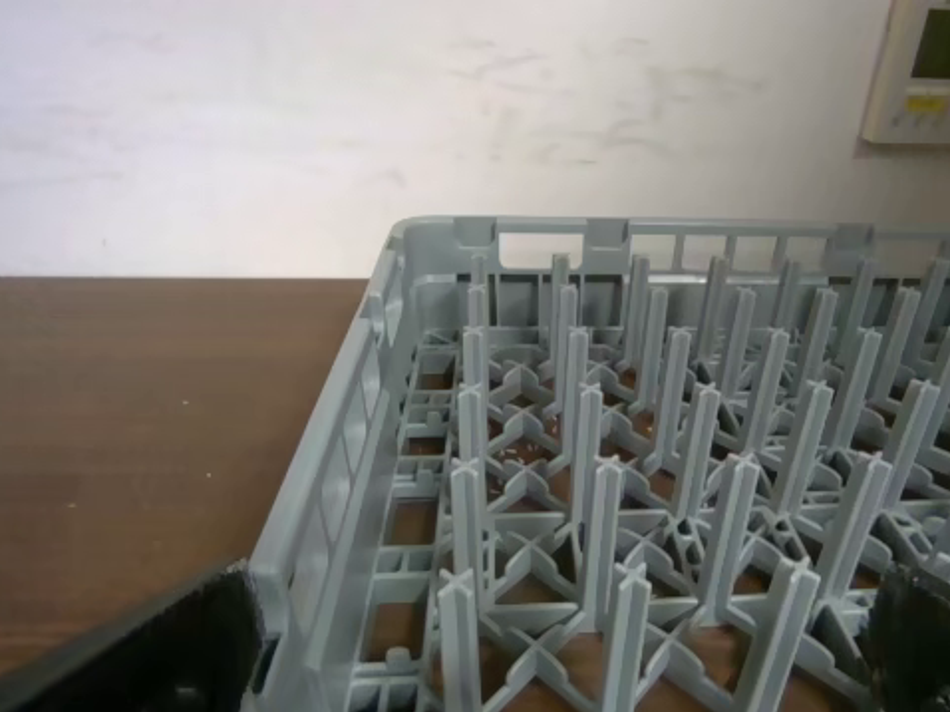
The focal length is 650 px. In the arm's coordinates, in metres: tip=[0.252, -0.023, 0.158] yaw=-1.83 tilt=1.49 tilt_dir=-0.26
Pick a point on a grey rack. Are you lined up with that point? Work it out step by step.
Grey rack: at (732, 496)
Spot straight below the gripper: below the image
Offset right in the image: about 0.069 m
Offset up in the image: about 0.132 m
Image right, in the arm's axes = (cos(yaw), sin(yaw)) = (cos(-1.83), sin(-1.83)) = (-0.256, -0.967)
Image up, in the arm's axes = (-sin(yaw), cos(yaw)) = (0.967, -0.256)
Move = offset right * image right + offset up * image up = 0.069 * (-0.256, -0.967) + 0.132 * (0.967, -0.256) = (0.110, -0.101) m
Goal = tip + move = (0.252, -0.023) + (0.110, -0.101) = (0.362, -0.124) m
Length of the move = sqrt(0.110^2 + (-0.101)^2) = 0.149 m
Lined up (within 0.02 m)? 0.149 >= 0.02, so no
